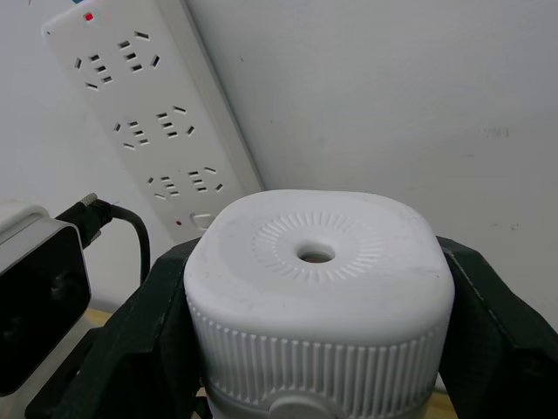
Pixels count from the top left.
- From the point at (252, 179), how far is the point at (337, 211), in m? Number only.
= 0.131
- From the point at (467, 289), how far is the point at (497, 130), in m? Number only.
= 0.124
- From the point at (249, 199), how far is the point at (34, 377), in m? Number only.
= 0.097
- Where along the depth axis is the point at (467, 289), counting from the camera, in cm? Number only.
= 6.8
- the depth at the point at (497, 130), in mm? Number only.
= 158
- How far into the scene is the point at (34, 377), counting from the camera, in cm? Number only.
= 11.5
